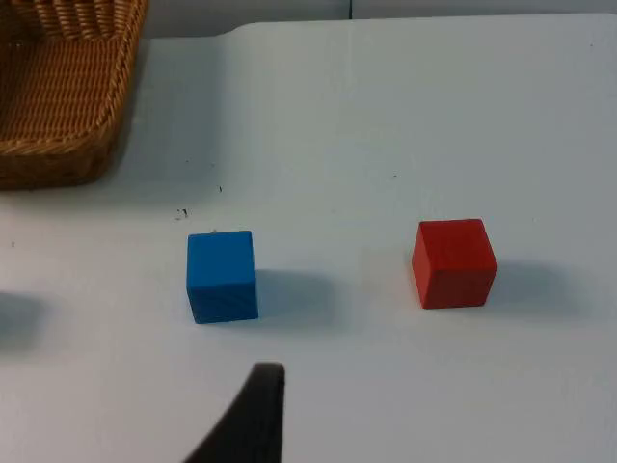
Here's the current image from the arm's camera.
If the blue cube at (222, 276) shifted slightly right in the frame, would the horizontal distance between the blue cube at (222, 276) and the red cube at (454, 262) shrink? Yes
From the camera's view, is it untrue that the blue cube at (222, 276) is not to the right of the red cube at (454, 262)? No
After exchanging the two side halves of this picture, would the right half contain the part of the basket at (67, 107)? Yes
